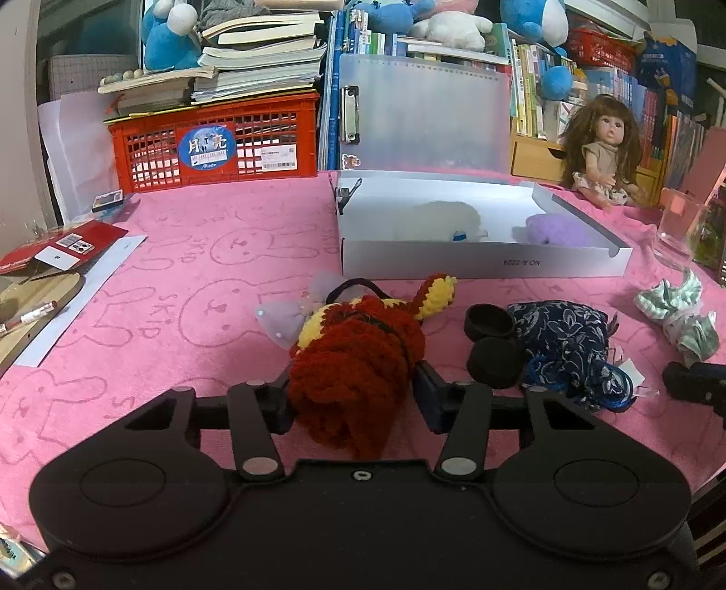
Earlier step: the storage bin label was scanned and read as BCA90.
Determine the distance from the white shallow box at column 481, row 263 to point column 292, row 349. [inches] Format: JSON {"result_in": 6.5}
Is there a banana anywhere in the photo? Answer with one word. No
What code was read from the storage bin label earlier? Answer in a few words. BCA90
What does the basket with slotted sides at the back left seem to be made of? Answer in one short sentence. It seems to be made of plastic.
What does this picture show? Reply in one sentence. A black gripper reaches over a pink-covered table towards a fuzzy red and yellow item, with a shallow box, books, soft toys and a doll further back.
